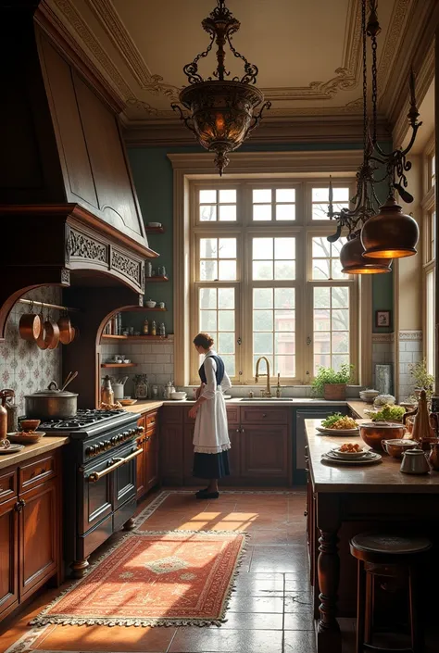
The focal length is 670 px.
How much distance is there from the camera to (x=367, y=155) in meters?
3.83

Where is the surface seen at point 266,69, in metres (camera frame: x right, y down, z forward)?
(0.47, -2.57, 6.73)

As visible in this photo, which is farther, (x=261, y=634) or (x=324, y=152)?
(x=324, y=152)

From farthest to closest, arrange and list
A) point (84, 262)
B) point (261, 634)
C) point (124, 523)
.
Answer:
point (124, 523) → point (84, 262) → point (261, 634)

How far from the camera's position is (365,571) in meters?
3.29

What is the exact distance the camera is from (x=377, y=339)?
26.3 feet

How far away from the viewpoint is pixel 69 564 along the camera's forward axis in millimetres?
4715

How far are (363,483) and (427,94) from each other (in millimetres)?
4014

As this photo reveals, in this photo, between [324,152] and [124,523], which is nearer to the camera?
[124,523]

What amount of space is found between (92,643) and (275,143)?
6172mm

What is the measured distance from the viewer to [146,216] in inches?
327

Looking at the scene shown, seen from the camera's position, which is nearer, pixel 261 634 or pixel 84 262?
pixel 261 634

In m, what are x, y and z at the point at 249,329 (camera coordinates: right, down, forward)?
(0.38, 0.03, 8.44)

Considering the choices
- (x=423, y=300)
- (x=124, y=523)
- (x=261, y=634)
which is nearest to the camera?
(x=261, y=634)

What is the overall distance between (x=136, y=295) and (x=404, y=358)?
3.14 meters

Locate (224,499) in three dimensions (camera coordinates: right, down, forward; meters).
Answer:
(0.05, 1.82, 7.08)

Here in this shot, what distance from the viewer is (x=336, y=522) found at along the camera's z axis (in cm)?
324

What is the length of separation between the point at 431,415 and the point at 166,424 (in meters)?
3.91

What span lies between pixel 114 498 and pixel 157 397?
2726mm

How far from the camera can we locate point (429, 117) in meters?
6.38

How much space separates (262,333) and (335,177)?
2146 millimetres

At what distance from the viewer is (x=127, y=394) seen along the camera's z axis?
8211mm

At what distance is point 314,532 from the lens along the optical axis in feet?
13.6
